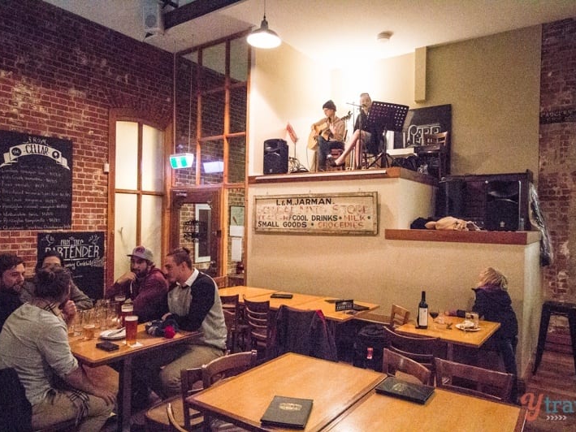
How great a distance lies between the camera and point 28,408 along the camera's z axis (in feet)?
7.89

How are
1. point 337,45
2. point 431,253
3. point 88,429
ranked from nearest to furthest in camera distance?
point 88,429 < point 431,253 < point 337,45

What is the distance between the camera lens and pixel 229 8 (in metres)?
5.75

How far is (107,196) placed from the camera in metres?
6.32

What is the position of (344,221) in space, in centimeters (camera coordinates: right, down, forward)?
(68, 6, 546)

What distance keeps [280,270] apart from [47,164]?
324cm

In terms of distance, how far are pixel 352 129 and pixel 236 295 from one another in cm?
393

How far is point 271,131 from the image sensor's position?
6.78m

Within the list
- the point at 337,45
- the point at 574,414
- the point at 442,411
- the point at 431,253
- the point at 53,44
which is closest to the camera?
the point at 442,411

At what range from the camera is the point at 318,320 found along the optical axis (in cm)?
356

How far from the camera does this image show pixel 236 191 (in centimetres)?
761

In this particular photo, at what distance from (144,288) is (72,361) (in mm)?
1328

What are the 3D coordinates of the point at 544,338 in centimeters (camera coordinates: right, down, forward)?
(277, 132, 483)

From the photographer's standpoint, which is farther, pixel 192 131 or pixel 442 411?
pixel 192 131

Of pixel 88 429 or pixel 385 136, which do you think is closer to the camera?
pixel 88 429

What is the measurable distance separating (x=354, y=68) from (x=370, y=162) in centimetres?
211

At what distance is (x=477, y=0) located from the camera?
5.45m

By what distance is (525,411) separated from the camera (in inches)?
81.4

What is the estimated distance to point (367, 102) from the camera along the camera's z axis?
6.57 meters

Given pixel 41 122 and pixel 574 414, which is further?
pixel 41 122

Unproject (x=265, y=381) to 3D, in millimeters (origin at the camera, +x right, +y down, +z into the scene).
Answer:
(-121, 881, 2392)

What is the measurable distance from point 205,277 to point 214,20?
13.7 ft

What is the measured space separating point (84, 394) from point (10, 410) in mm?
472
